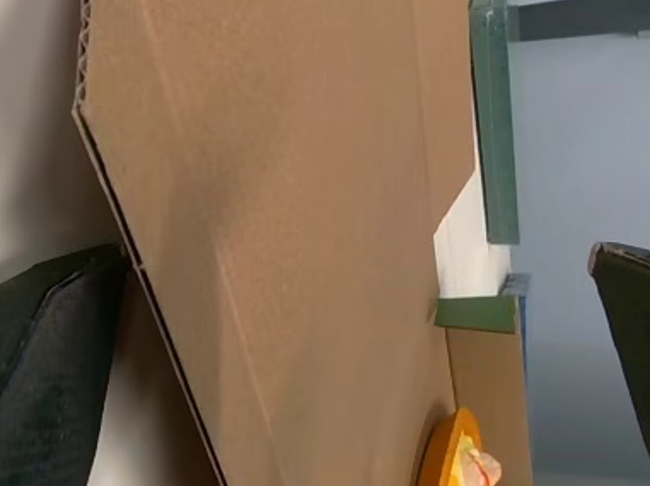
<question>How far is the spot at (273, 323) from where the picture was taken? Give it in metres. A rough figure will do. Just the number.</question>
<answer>0.14</answer>
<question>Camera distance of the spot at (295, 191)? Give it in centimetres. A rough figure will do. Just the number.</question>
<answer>15</answer>
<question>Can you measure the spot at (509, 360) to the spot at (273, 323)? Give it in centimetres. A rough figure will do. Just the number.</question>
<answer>32</answer>
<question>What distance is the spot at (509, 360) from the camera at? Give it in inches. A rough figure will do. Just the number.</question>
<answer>17</answer>
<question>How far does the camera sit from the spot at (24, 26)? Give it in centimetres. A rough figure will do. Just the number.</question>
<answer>9</answer>
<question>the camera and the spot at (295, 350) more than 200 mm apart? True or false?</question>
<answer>false</answer>
